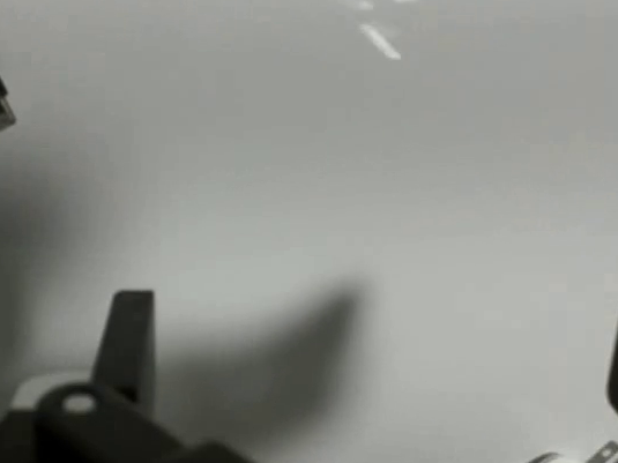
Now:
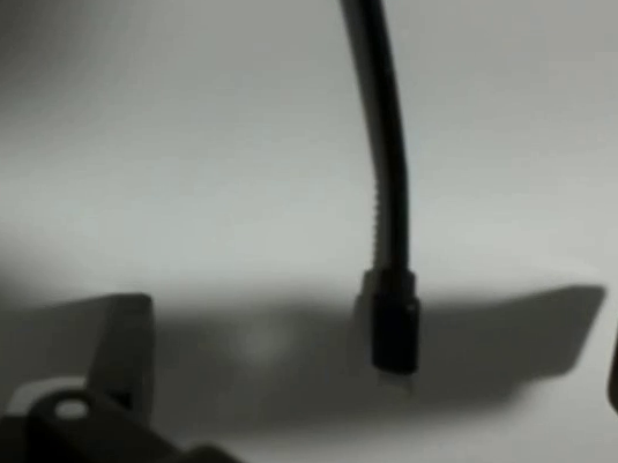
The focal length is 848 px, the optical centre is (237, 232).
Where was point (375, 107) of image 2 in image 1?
out of view
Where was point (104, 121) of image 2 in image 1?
out of view
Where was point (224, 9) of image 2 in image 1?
out of view
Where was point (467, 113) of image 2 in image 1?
out of view
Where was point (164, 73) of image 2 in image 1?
out of view
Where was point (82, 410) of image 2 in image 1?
on the gripper
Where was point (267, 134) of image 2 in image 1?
out of view
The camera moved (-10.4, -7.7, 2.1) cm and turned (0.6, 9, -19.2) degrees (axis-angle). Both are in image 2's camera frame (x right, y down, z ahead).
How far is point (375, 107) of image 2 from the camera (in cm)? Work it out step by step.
Match in image 1: out of view, so can't triangulate
Depth ≈ 14.2 cm
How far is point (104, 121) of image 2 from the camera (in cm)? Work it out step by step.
Match in image 1: out of view, so can't triangulate
Depth ≈ 13.8 cm
